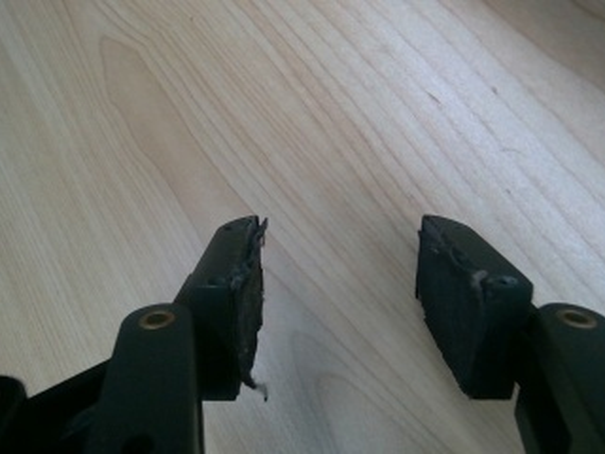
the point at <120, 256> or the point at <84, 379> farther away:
point at <120, 256>
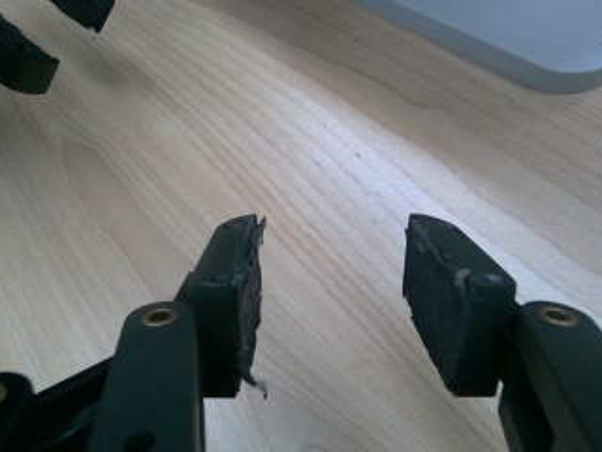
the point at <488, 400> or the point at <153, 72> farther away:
point at <153, 72>
